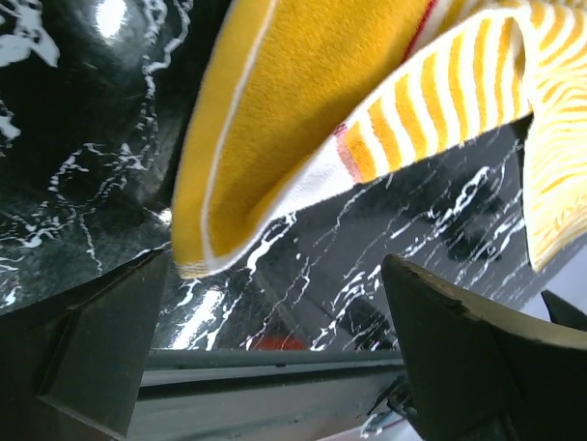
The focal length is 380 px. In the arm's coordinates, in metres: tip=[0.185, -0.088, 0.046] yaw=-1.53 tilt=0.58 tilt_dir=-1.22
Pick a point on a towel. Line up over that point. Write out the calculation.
Towel: at (341, 80)
Where the gripper would land: (254, 236)
Offset right in the image ≈ 0.049 m
Offset up in the image ≈ 0.054 m
Image right, in the arm's axes = (cos(yaw), sin(yaw)) = (cos(-1.53), sin(-1.53)) = (0.041, -0.999)
Image up, in the arm's axes = (-sin(yaw), cos(yaw)) = (0.999, 0.041)
Move = offset right · image right + offset up · image up = 0.049 · (0.041, -0.999) + 0.054 · (0.999, 0.041) = (0.056, -0.047) m
Goal = tip + move = (0.185, -0.088) + (0.056, -0.047) = (0.241, -0.135) m
Length of the move = √(0.056² + (-0.047)²) = 0.073 m
Lined up before moving (within 0.02 m)? 0.073 ≥ 0.02, so no
